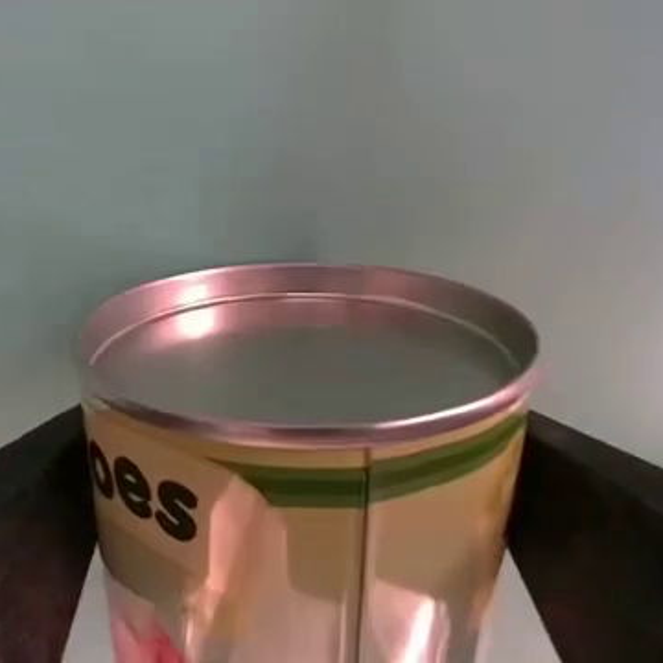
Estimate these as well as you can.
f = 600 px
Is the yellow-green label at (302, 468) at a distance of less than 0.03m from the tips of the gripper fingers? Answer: no
